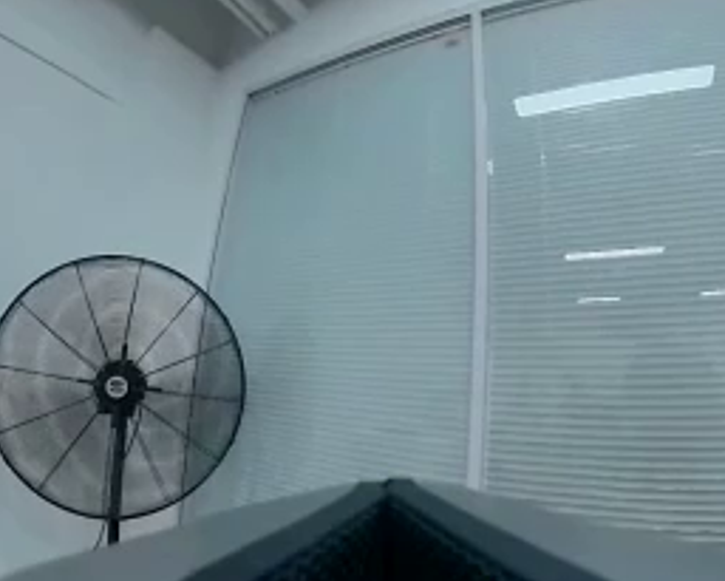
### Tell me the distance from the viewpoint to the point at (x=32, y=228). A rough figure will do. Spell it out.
One hundred eighteen centimetres.

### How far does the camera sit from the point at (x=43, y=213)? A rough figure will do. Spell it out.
One hundred twenty-one centimetres.

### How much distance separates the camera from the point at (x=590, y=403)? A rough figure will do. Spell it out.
Eighty-six centimetres.

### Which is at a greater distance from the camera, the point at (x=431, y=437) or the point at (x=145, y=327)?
The point at (x=145, y=327).

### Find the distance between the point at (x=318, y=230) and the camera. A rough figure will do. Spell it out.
One hundred thirty-six centimetres.

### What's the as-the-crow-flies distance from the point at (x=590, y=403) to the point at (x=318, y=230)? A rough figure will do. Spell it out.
Ninety-three centimetres.

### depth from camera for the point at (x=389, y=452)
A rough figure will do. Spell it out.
One hundred seven centimetres.

